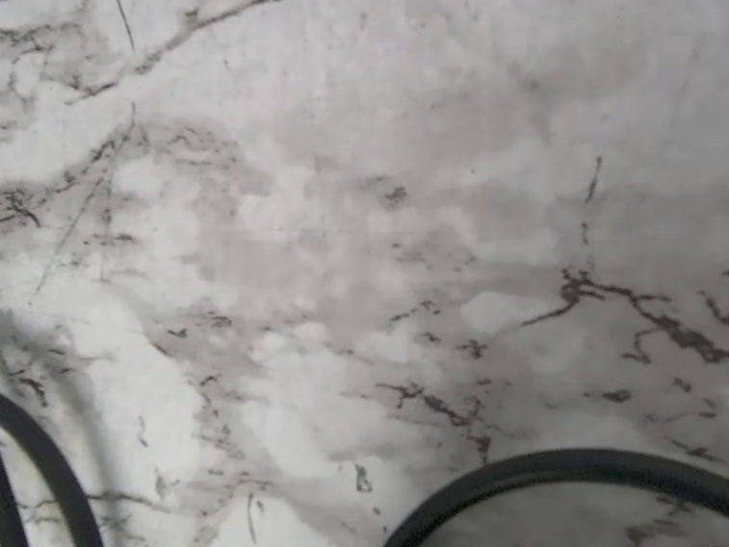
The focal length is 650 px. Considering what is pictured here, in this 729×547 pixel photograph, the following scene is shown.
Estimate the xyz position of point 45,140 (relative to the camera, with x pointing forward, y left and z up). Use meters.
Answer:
(0.162, 0.071, 0.027)

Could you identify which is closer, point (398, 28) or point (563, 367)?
point (563, 367)

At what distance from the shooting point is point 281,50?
13.6 centimetres

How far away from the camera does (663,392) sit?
0.095 m

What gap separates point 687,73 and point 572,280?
3.5cm

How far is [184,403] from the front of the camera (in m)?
0.136

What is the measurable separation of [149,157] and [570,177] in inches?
3.51

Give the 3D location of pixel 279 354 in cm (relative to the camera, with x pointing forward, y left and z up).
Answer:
(12.7, 1.6, -1.5)

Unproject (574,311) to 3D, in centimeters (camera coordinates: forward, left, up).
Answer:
(10.3, -3.5, -0.6)

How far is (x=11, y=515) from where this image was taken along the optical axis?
0.143 meters

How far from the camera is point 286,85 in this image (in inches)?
5.28

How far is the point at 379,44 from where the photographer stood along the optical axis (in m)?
0.126

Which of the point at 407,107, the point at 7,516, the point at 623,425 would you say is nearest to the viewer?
the point at 623,425

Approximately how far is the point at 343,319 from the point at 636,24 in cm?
6.8

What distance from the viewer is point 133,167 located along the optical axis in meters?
0.149

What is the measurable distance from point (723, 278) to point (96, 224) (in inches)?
5.00

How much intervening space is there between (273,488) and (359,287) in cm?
4.0

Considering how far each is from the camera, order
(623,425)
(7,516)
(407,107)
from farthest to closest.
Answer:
(7,516)
(407,107)
(623,425)

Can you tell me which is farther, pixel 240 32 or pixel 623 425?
pixel 240 32

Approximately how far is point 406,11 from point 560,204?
0.149ft

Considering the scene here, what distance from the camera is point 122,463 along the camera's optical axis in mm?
141

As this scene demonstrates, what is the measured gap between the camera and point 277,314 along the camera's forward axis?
0.423ft

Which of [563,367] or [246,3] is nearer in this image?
[563,367]
